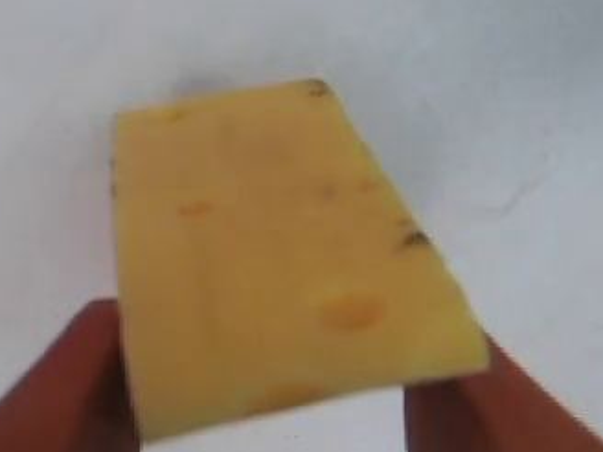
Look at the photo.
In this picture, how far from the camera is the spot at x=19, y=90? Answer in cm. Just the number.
14.7
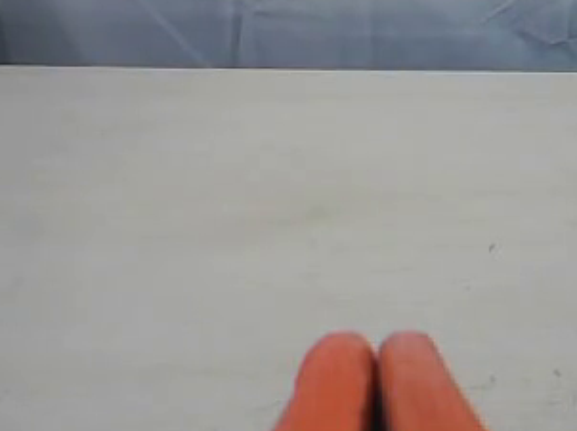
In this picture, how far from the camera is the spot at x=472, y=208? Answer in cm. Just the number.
52.1
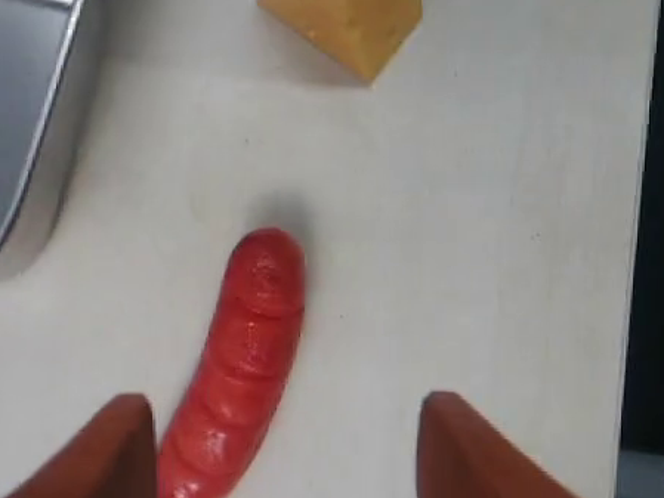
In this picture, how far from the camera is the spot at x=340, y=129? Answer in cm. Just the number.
25.5
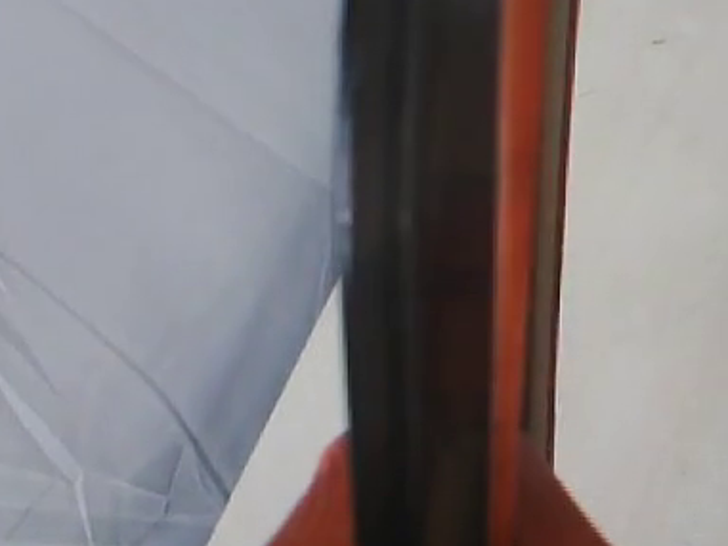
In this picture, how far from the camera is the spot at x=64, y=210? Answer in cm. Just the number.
58.8
